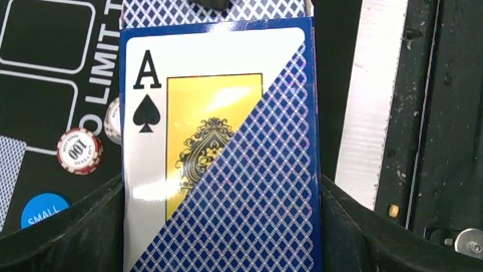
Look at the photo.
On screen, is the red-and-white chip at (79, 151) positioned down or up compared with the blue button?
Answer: up
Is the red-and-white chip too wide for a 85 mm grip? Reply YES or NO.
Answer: NO
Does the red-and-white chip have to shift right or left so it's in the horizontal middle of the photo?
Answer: right
